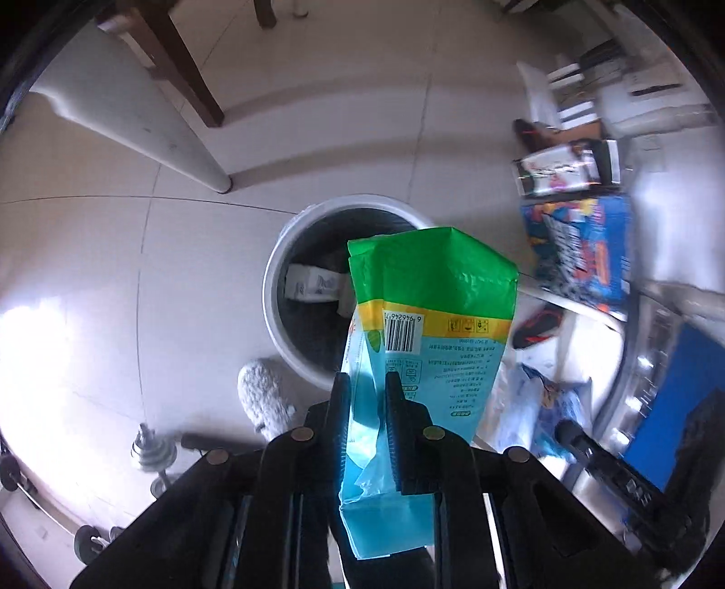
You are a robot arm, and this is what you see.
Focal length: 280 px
Of the green-and-turquoise bag located at (431, 308) and the white round bin located at (277, 290), which is a longer way from the camera?
the white round bin
Estimate, in the real 3D scene, the distance from the surface at (489, 97) to the white round bin located at (277, 290).
0.825 m
Depth-wise, the grey slipper located at (265, 399) or the surface at (446, 346): which comes first?
the surface at (446, 346)
In this picture, how far from the camera is the surface at (374, 442)?
0.111 m
Determine the distance from the green-and-turquoise bag located at (431, 308) to the surface at (446, 346).
0.018 m
